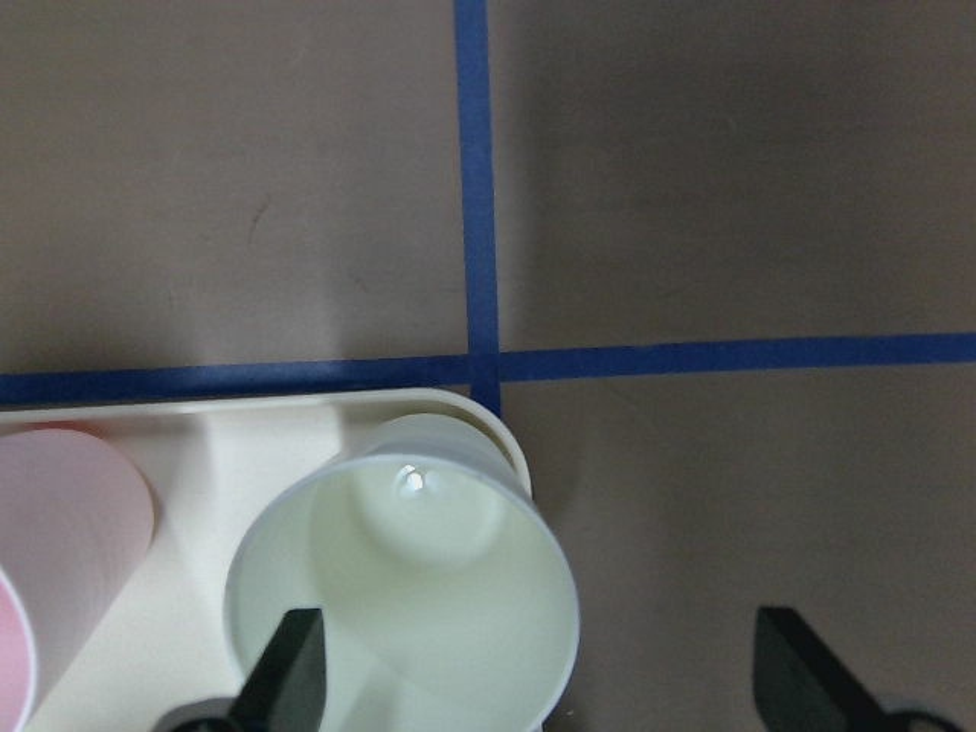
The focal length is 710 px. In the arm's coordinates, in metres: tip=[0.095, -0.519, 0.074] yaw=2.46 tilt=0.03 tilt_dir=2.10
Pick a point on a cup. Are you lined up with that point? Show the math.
Cup: pixel (421, 548)
Going straight down, the gripper lands at: (524, 509)
Error right in the picture ≈ -0.035 m
Error up in the picture ≈ -0.012 m
Picture right, in the arm's axes = (cos(yaw), sin(yaw)) = (cos(2.46), sin(2.46)) = (-0.777, 0.630)
Picture up, in the arm's axes = (-sin(yaw), cos(yaw)) = (-0.630, -0.777)
Move = error right × picture right + error up × picture up = -0.035 × (-0.777, 0.630) + (-0.012) × (-0.630, -0.777) = (0.035, -0.013) m
Goal = tip + move = (0.095, -0.519) + (0.035, -0.013) = (0.130, -0.532) m
Distance to move = √(0.035² + (-0.013)²) = 0.037 m
Lined up (within 0.02 m)? 0.037 ≥ 0.02, so no
